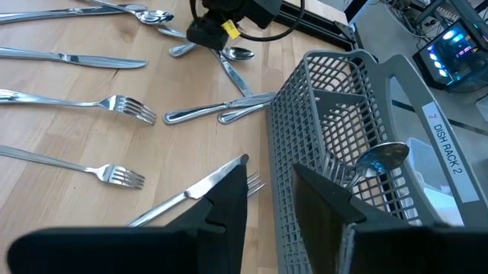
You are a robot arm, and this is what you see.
Question: After a quarter turn to the left, which edge would the spoon at x=381, y=155 be closer to, the bottom or top?
Answer: top

Question: Sliding the knife at x=197, y=189 away from the spoon at x=381, y=155? Push it left or right, as the camera sees it?
Answer: left

